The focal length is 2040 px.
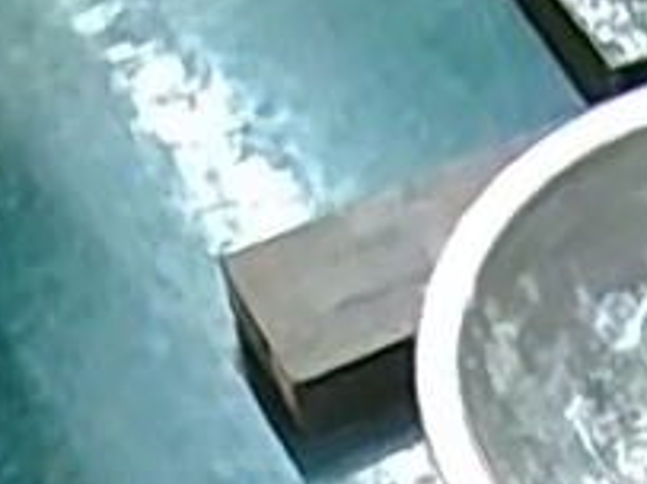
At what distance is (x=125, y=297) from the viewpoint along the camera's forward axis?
39.3 centimetres

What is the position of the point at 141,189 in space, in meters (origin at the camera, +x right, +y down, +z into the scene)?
(-0.036, -0.010, 0.412)

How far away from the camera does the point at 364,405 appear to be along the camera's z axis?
35.5 centimetres

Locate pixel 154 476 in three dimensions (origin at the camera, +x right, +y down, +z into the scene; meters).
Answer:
(-0.030, 0.041, 0.363)

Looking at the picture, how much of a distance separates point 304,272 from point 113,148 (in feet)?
0.219

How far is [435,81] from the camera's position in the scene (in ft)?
1.385

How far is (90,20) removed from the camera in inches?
17.79

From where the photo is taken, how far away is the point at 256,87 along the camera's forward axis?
0.428 meters

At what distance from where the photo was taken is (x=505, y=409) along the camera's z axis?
0.331 meters

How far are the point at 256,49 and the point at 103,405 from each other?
0.098m

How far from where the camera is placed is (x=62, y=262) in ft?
1.323

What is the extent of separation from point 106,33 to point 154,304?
83 mm

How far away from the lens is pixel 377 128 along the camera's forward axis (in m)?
0.414

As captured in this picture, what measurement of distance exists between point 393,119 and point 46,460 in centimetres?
10.1

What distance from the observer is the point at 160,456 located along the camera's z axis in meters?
0.366

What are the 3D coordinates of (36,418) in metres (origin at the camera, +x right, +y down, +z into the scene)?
(-0.052, 0.032, 0.374)
